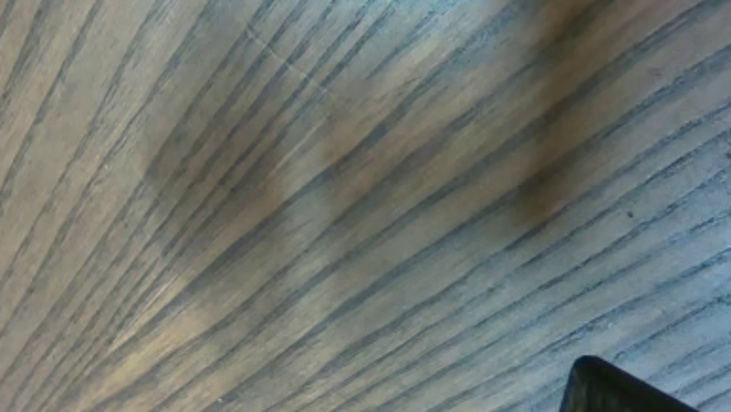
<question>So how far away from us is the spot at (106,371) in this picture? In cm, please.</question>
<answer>17.0</answer>
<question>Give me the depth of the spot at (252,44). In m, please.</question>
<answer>0.121</answer>
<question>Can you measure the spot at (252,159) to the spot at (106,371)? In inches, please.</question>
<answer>3.4</answer>
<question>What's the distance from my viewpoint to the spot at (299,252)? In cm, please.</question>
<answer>14.0</answer>
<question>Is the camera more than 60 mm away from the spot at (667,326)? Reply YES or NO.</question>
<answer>YES.</answer>
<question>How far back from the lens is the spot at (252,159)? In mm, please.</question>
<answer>132</answer>
